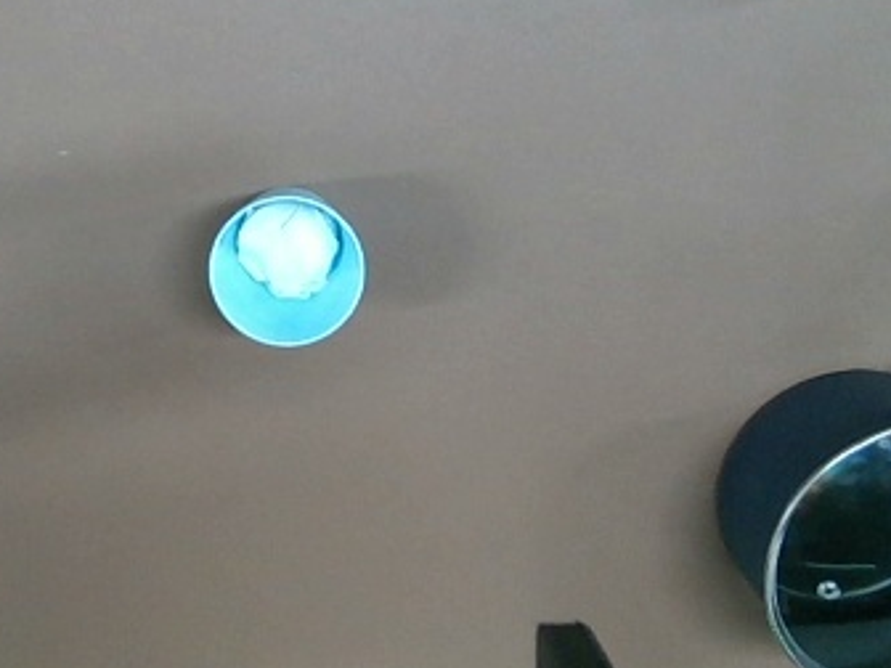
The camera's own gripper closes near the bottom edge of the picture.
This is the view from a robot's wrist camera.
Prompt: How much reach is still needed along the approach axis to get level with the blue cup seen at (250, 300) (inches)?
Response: Approx. 15.7 in.

